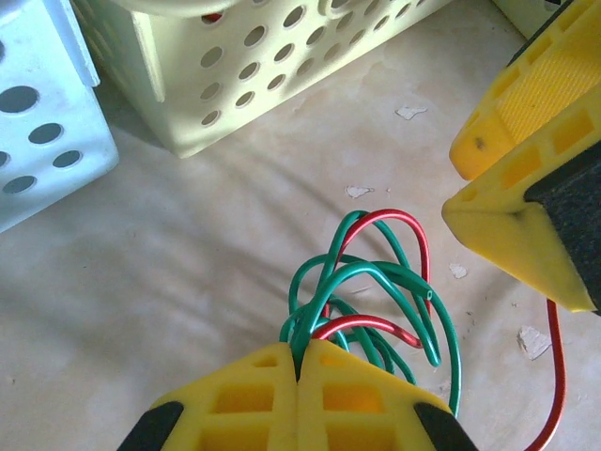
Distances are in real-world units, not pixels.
Pixel (516,221) is how far from pixel (214,274)? -> About 9.8 cm
Pixel (159,281) — depth? -> About 13.1 cm
What distance separates pixel (516,211) from the camera? -> About 7.3 cm
How distant is pixel (516,211) from pixel (41,265)? -> About 14.1 cm
is pixel (41,265) further away than 5.5 cm from cam
Write 1 for yes and 0 for no. -> 1
Order pixel (516,221) and pixel (177,281) by distance to the camera: which is closest? -> Pixel (516,221)
How much is the distance from pixel (159,281) to pixel (367,166)? -> About 9.8 cm
I'd like to know which is nearer the camera: pixel (367,166) or pixel (214,274). -> Pixel (214,274)
